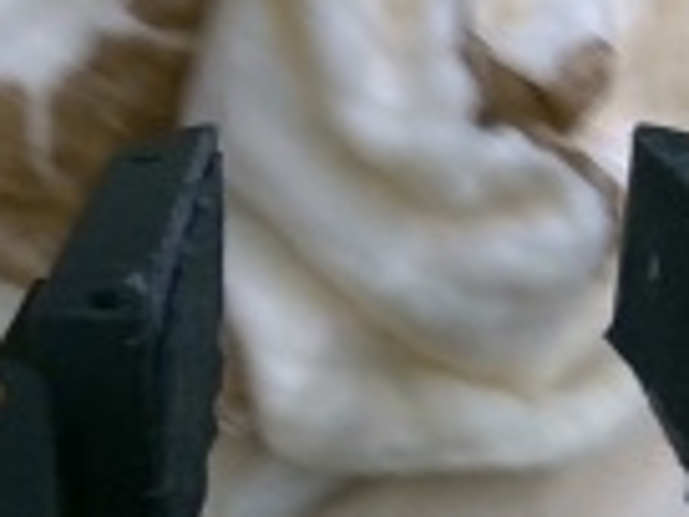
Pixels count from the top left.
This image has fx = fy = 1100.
I'd like to know which is nearer the camera: the spot at pixel (58,63) or the spot at pixel (108,478). Tell me briefly. The spot at pixel (108,478) is nearer.
Depth ordering question: the cloth at (347,48) in front of the spot at pixel (569,478) relative to the camera? yes
Are the camera and the spot at pixel (615,408) separated by more than 30 centimeters? no
what depth is the spot at pixel (159,433) at
Answer in centimeters. Tell me briefly. 7.3 centimeters or so.
Which is the far one, the spot at pixel (433,301) or the spot at pixel (554,392)? Tell me briefly. That would be the spot at pixel (554,392).
